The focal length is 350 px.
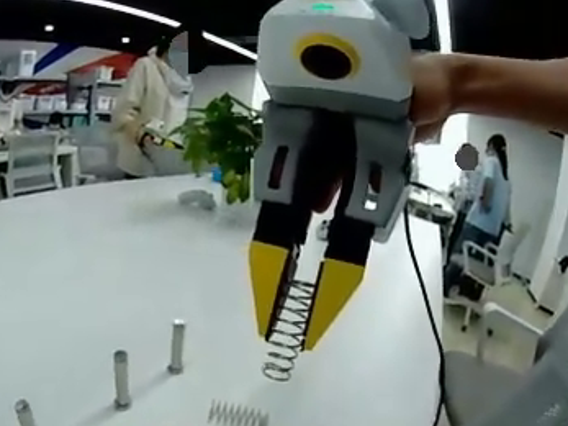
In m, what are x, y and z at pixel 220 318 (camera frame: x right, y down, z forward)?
(-0.082, 0.136, 0.428)

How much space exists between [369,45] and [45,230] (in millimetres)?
744

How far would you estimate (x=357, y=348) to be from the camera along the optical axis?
427 millimetres

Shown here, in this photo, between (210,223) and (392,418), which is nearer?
(392,418)

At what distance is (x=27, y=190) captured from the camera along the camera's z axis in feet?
7.80

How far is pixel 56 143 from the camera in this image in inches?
99.89

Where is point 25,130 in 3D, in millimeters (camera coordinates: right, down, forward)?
(-3518, -1445, 3891)

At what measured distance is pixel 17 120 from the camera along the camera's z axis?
11.577 feet

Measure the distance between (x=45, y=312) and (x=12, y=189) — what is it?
8.988ft

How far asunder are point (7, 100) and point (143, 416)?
480.7 centimetres

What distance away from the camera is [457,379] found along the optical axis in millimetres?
872

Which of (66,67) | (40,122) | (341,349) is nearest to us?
(341,349)

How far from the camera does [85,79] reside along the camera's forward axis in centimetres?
351.4

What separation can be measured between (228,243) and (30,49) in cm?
564.3

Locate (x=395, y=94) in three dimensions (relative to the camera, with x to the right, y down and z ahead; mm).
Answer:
(56, -60, 158)

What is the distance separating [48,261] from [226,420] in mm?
434

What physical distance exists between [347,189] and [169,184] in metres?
1.26

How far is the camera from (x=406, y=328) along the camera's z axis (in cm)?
51.5

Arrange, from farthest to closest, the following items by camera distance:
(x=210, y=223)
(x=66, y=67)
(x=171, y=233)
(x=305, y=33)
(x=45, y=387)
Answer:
(x=66, y=67) > (x=210, y=223) > (x=171, y=233) > (x=45, y=387) > (x=305, y=33)

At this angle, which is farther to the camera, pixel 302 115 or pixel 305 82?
pixel 302 115

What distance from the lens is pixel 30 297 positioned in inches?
14.52

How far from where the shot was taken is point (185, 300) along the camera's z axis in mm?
454
